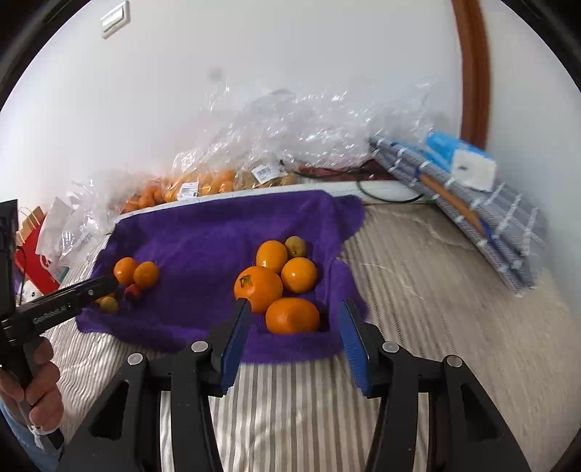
From the lens, the spot at (377, 123) is about 14 inches away.
Relative to the camera, the spot at (128, 226) sits at a depth of 12 inches.
The spot at (222, 62) is at a depth of 12 inches.
Measured point to point, the spot at (128, 226) and the spot at (456, 228) are 20 inches apart.
Between the spot at (426, 139) and the spot at (203, 300), the nearer to the camera turns out to be the spot at (203, 300).
Measured from the camera, the spot at (456, 228) is 10 inches away.
In camera coordinates, the spot at (379, 86) has a depth of 14 inches.
